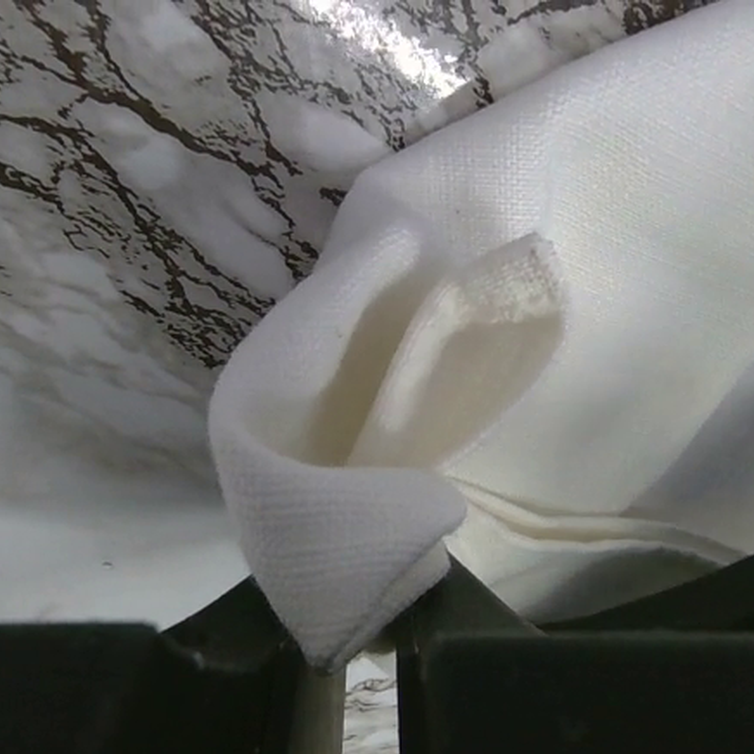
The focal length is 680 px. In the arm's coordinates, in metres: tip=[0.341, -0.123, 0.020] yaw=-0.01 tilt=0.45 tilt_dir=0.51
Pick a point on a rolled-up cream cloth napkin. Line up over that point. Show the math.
Rolled-up cream cloth napkin: at (616, 329)
Going straight down, the gripper lands at: (369, 498)
Error right in the picture ≈ 0.056 m
Error up in the picture ≈ 0.034 m
Picture right, in the arm's axes = (cos(yaw), sin(yaw)) = (cos(-0.01), sin(-0.01)) = (1.000, -0.010)
Picture up, in the arm's axes = (-sin(yaw), cos(yaw)) = (0.010, 1.000)
Move = error right × picture right + error up × picture up = 0.056 × (1.000, -0.010) + 0.034 × (0.010, 1.000) = (0.056, 0.033) m
New position = tip + move = (0.341, -0.123) + (0.056, 0.033) = (0.397, -0.090) m
Distance to move = √(0.056² + 0.033²) = 0.065 m
Lined up already (within 0.02 m)? 0.065 ≥ 0.02, so no
